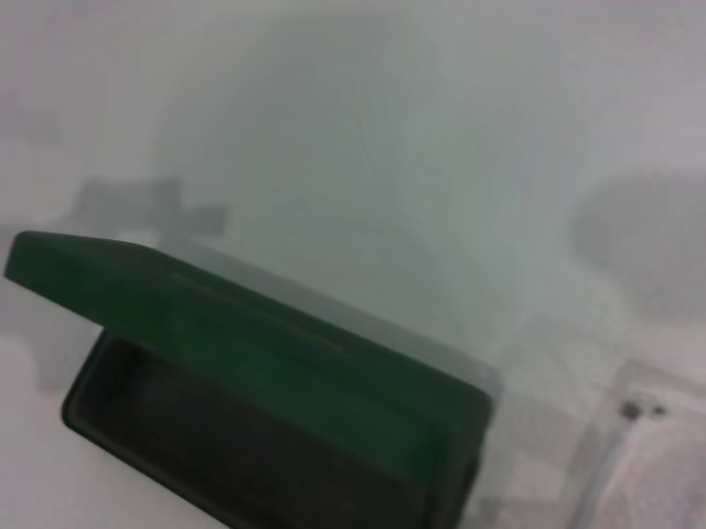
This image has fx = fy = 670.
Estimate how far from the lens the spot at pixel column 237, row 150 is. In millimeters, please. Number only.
319
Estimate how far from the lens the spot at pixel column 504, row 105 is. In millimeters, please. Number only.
283
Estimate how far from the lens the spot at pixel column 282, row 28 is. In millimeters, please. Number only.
328
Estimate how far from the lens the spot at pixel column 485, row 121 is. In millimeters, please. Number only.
283
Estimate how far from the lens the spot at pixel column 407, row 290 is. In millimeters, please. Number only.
272
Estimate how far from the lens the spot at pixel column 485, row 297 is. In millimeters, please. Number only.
264
